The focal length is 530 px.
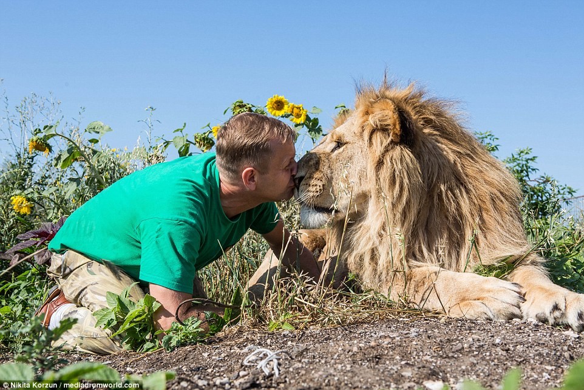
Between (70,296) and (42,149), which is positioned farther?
(42,149)

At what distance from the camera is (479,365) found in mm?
1999

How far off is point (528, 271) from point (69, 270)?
9.76ft

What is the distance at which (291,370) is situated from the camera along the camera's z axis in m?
1.97

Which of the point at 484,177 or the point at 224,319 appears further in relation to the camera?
the point at 484,177

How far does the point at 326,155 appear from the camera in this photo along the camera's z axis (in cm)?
380

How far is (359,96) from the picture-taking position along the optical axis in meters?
4.04

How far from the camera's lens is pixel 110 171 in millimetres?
4957

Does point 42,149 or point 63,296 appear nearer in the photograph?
point 63,296

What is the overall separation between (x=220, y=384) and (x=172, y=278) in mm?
1131

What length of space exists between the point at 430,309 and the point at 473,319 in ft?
1.05

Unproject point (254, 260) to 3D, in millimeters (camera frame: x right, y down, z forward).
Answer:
(-317, 559, 4539)

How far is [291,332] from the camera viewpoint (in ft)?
8.83

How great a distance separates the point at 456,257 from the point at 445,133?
877 mm

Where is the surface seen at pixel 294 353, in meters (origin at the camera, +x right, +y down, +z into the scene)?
(0.01, 0.65, 2.19)

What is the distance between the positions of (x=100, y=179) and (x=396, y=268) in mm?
2760

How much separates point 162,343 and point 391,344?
3.67 feet

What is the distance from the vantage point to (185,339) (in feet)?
8.71

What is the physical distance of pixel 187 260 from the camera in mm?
3039

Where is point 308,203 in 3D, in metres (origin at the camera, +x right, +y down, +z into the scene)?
(0.11, 0.06, 3.72)

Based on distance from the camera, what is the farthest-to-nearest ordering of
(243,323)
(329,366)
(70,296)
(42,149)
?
(42,149) > (70,296) > (243,323) > (329,366)

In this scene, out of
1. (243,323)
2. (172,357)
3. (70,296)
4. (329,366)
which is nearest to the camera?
(329,366)

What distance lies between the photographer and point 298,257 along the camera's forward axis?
3.81m
